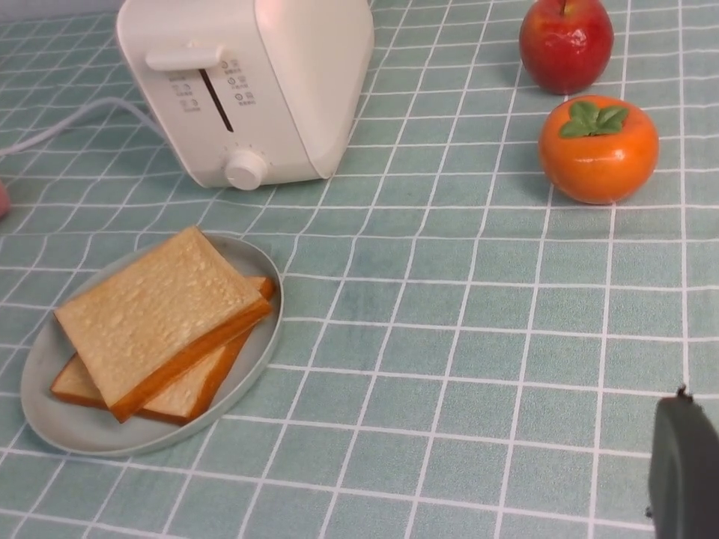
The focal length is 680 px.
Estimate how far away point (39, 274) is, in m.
0.569
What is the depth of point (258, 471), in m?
0.408
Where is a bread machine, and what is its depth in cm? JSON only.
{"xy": [248, 66], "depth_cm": 47.8}
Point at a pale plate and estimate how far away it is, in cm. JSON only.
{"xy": [78, 429], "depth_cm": 44.3}
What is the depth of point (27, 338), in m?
0.518
